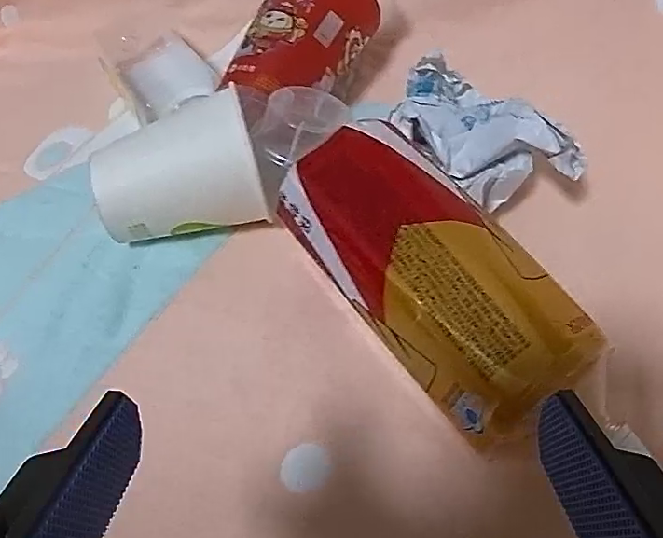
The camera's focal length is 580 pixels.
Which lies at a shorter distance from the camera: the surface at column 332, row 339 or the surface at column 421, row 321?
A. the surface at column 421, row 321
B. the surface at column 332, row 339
A
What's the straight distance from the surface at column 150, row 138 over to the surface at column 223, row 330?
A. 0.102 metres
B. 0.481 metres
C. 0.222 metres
A
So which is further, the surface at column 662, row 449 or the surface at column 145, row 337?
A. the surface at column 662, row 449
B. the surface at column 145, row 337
B
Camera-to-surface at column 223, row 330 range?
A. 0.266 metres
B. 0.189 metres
A
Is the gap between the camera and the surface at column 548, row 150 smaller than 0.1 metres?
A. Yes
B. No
B
